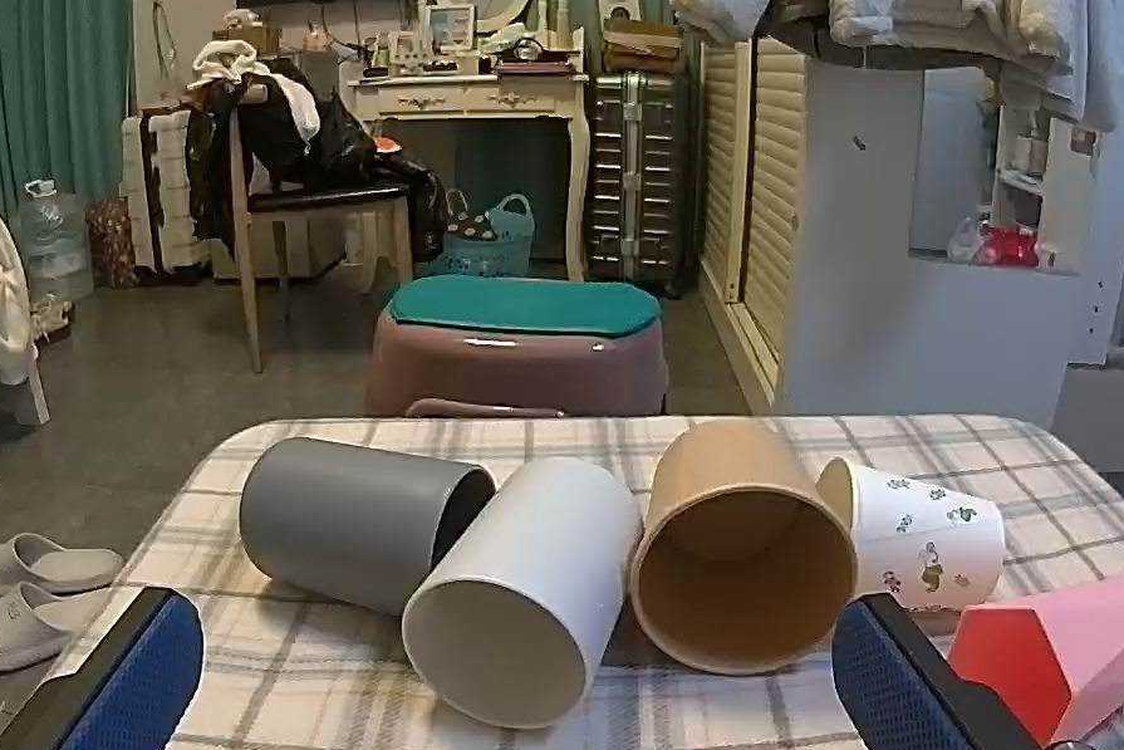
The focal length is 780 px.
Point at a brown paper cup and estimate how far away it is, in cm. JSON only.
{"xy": [740, 555], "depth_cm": 35.2}
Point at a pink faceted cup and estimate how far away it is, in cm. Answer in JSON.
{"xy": [1066, 650], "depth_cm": 20.2}
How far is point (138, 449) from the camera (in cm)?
154.3
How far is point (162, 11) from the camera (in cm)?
270.5
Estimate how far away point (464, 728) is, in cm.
27.0
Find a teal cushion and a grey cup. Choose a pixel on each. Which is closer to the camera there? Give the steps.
Teal cushion: at (525, 305), depth ≈ 88.4 cm
Grey cup: at (351, 524), depth ≈ 30.8 cm
Compare the depths: 30.8 < 88.4
Closer: grey cup
